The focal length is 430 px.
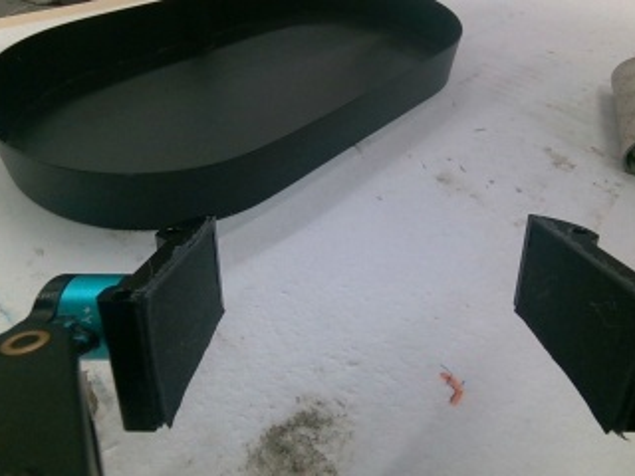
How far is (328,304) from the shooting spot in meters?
0.163

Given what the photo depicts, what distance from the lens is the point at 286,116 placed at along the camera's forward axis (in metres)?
0.250

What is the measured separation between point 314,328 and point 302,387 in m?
0.023

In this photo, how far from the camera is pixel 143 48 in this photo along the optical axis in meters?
0.271

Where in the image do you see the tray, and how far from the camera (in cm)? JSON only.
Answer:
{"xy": [209, 179], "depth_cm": 17.4}

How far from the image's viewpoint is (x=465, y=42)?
0.357 meters

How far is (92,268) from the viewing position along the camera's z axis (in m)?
0.167

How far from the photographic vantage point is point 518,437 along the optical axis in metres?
0.133

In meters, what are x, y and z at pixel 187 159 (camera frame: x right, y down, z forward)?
(-0.064, -0.039, 0.215)

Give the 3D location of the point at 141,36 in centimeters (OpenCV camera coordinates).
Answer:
(-10.8, -12.4, 26.7)

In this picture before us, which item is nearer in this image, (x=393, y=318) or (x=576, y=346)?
(x=576, y=346)

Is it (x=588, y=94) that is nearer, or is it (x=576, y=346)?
(x=576, y=346)

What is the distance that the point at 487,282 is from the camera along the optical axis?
0.176 meters

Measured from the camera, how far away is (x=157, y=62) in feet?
0.906

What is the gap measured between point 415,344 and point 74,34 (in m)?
0.240

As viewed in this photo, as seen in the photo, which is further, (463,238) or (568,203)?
(568,203)

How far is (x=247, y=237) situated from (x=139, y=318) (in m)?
0.116

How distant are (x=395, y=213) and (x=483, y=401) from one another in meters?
0.091
